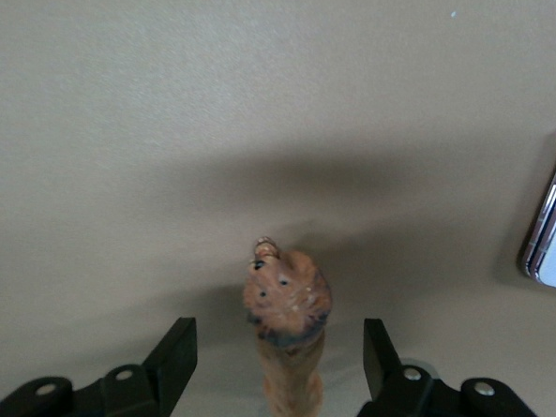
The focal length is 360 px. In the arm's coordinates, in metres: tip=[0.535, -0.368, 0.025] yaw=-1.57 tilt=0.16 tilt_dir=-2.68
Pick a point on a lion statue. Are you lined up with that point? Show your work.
Lion statue: pixel (286, 329)
Going straight down, the gripper lands at: (280, 333)
Gap right in the image ≈ 0.002 m
Gap up in the image ≈ 0.025 m
Image right, in the arm's axes = (cos(yaw), sin(yaw)) = (cos(-1.57), sin(-1.57)) = (0.001, -1.000)
Image up, in the arm's axes = (-sin(yaw), cos(yaw)) = (1.000, 0.001)
Move = gap right * image right + gap up * image up = 0.002 * (0.001, -1.000) + 0.025 * (1.000, 0.001) = (0.025, -0.002) m
Goal = tip + move = (0.535, -0.368) + (0.025, -0.002) = (0.560, -0.370) m
Length of the move = sqrt(0.025^2 + (-0.002)^2) = 0.025 m
Lined up (within 0.02 m)? 0.025 >= 0.02, so no
